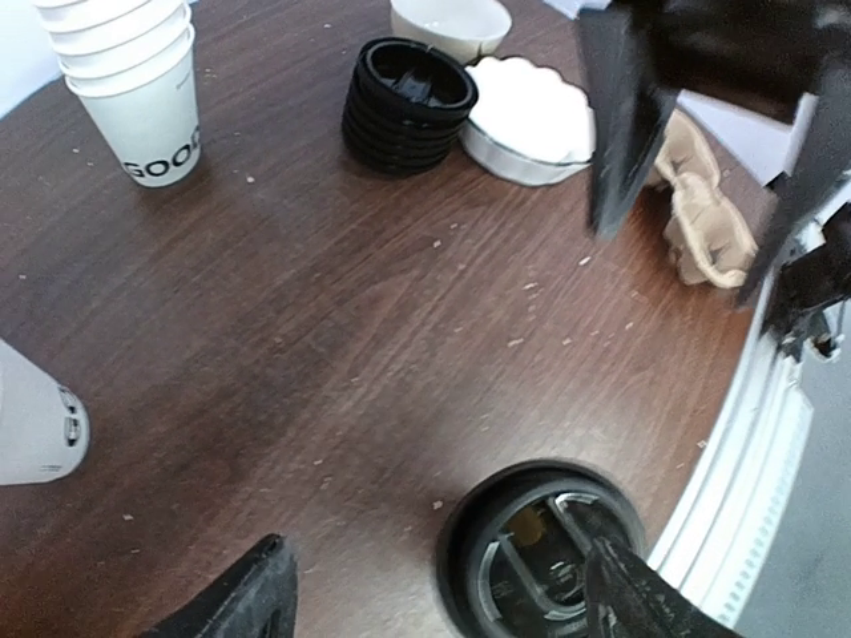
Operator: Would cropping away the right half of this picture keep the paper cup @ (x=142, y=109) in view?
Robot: yes
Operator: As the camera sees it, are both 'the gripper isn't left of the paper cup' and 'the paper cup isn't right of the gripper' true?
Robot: yes
